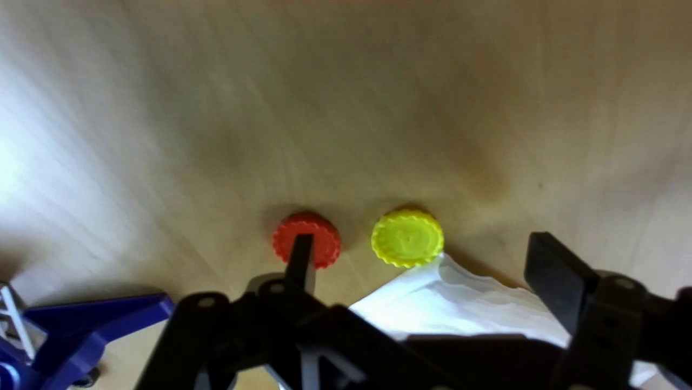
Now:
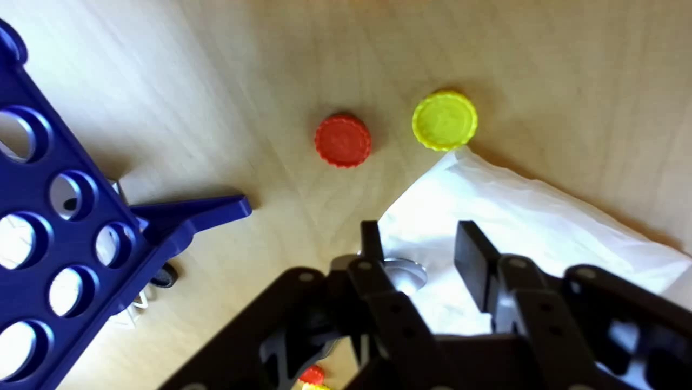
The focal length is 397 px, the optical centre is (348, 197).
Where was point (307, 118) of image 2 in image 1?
[230, 217]
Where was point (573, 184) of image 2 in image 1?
hidden
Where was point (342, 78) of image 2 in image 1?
[267, 177]
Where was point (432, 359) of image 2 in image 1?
on the gripper
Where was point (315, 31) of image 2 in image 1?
[228, 129]
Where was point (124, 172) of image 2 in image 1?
[15, 273]
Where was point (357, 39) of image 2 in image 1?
[280, 137]
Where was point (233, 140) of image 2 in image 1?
[143, 240]
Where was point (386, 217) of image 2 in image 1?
hidden
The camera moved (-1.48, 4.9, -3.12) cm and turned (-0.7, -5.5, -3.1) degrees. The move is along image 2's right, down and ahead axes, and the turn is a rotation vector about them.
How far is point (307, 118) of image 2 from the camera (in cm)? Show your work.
In image 1: (230, 217)
Lens distortion: small
Corrected for the turn = (230, 217) rotated by (0.7, 5.5, 3.1) degrees = (270, 206)
Shift in y = 206 - 118 = 88 px
Pixels from centre = 206 - 197 = 9 px
Depth = (focal length × move down - pixels from centre × move ahead) / shift = (397 × 4.9 - 9 × (-3.12)) / 88 = (1945.3 - (-28.08)) / 88 = 1973.38 / 88 = 22.4 cm
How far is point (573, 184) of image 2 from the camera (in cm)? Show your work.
In image 1: hidden, so can't triangulate
Depth ≈ 21.6 cm
